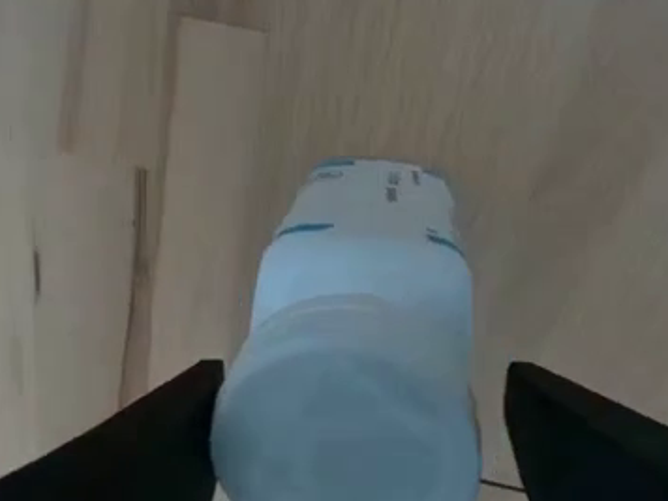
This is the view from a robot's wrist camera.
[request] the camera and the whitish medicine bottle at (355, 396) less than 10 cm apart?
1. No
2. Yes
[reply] 2. Yes
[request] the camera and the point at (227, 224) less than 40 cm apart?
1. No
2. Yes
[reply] 2. Yes
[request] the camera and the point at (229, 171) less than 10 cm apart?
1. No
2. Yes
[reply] 1. No
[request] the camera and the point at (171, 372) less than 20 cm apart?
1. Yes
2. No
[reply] 2. No
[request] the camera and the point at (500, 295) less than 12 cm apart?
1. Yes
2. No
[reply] 2. No
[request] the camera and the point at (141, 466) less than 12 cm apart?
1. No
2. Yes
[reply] 2. Yes
